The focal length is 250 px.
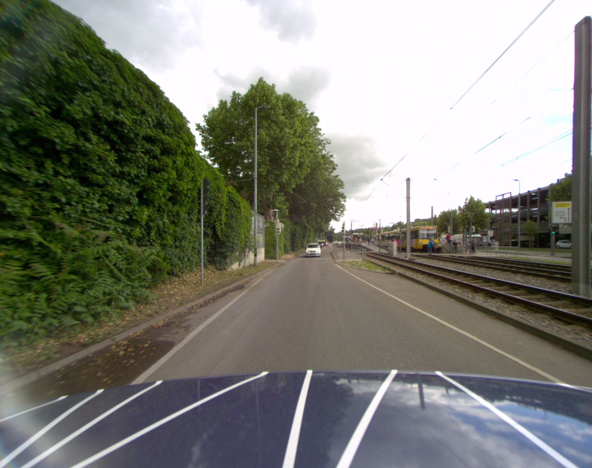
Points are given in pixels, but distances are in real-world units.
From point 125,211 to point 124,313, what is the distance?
200cm

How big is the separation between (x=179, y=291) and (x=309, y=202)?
1138 inches

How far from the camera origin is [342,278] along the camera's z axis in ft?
36.0

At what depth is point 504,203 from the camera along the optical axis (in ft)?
174

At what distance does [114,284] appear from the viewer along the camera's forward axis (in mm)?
5069

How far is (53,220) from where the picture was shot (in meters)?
4.39

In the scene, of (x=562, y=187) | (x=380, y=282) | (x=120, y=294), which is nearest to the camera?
(x=120, y=294)

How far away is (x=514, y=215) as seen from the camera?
51.0 m

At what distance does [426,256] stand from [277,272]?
49.6 ft

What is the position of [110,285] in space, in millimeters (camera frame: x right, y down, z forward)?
(-3678, 1037, 5178)

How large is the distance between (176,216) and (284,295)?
3912 millimetres

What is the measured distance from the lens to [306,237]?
47.6m

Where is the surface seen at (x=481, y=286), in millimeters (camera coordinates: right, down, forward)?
(6560, 1850, 8394)

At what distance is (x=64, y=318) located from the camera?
154 inches

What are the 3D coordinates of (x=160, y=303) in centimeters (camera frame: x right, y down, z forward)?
(-336, 174, 639)

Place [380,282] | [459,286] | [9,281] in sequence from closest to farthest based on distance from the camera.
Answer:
[9,281] < [459,286] < [380,282]

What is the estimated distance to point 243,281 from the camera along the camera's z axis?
10.6 metres

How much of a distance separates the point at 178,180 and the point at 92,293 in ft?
9.97

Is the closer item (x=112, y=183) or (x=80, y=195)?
(x=80, y=195)

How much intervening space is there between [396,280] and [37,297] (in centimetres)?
995

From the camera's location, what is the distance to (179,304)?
648cm

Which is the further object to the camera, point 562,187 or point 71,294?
point 562,187

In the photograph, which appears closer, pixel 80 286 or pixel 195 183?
pixel 80 286
